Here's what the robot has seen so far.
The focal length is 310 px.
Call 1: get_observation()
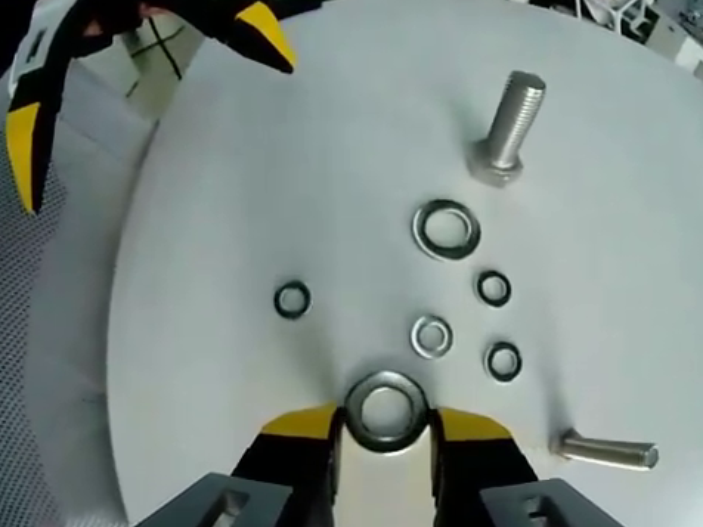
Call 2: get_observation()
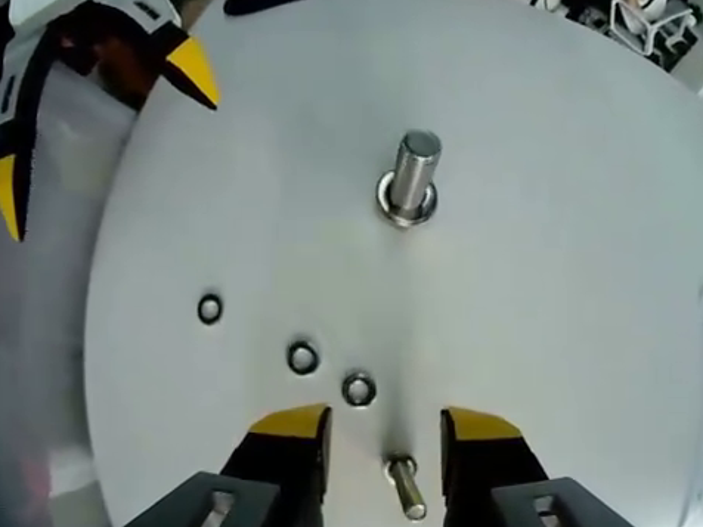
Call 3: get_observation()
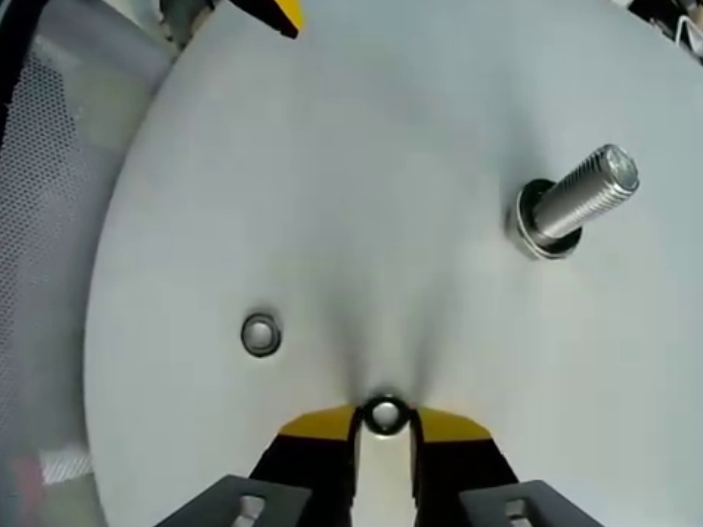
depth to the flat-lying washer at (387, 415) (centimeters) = 11.6
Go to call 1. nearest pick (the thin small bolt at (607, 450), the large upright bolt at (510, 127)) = thin small bolt
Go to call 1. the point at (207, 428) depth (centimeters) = 11.9
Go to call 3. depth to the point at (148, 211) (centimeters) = 14.6
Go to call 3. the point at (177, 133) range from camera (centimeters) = 15.5
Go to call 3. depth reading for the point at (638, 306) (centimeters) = 11.5
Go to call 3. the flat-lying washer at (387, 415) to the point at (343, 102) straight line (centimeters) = 15.1
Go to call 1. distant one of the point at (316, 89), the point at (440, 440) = point at (316, 89)
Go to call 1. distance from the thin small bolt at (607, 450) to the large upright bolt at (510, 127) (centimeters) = 14.7
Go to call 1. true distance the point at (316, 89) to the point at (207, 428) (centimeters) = 22.7
